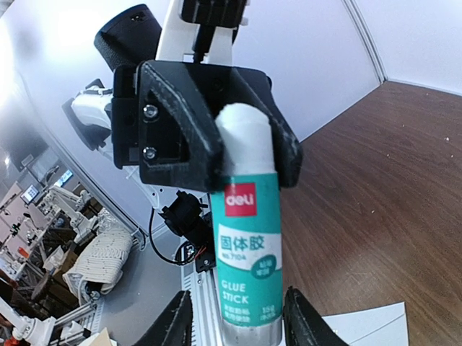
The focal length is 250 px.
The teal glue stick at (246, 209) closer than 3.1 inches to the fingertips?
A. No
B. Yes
B.
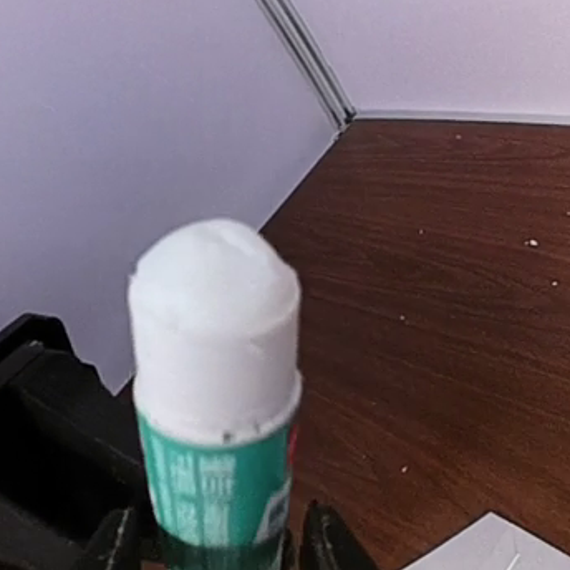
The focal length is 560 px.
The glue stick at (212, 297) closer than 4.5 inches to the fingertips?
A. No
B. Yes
B.
